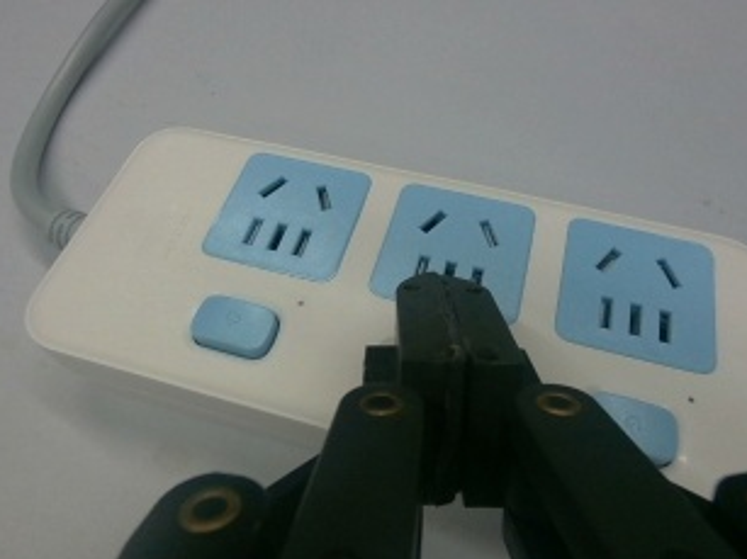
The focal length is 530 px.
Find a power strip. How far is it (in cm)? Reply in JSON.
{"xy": [234, 261], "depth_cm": 12.5}
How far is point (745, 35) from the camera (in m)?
0.212
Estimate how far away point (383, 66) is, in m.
0.204
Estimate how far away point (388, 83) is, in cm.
20.0
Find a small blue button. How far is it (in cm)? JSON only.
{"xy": [234, 324], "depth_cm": 11.5}
